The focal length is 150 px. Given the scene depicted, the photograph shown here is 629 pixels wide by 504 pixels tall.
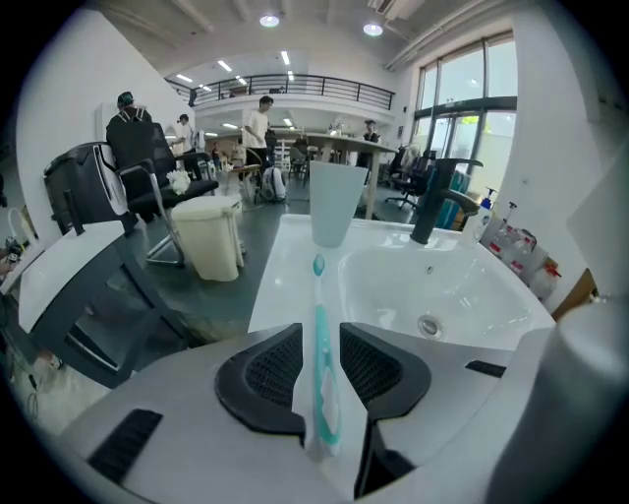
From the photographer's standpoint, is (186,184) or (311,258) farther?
(186,184)

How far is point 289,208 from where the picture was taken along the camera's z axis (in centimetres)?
167.5

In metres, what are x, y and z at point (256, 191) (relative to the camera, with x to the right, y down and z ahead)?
(-0.757, -0.738, 1.683)

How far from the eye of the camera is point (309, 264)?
0.206 meters

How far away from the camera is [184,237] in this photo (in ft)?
1.767

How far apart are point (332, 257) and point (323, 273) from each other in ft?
0.119

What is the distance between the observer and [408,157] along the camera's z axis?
129.75 inches

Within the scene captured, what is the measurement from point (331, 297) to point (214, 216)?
58.9 centimetres

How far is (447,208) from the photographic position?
1.712m

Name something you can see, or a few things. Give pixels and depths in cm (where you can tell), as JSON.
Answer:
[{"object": "toothbrush", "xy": [321, 380]}, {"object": "desk", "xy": [280, 285], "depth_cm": 17.2}, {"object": "cup", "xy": [333, 202], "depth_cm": 18.8}]

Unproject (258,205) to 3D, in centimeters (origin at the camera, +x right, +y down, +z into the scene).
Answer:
(-70.7, -55.8, 168.6)

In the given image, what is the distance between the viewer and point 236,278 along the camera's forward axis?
2.463ft

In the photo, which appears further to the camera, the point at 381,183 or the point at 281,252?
the point at 381,183

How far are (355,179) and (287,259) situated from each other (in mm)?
139

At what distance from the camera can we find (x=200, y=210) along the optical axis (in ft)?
1.641

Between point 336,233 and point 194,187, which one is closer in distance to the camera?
point 336,233

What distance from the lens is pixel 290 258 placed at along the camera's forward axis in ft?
0.692

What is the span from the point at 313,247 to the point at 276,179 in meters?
1.744
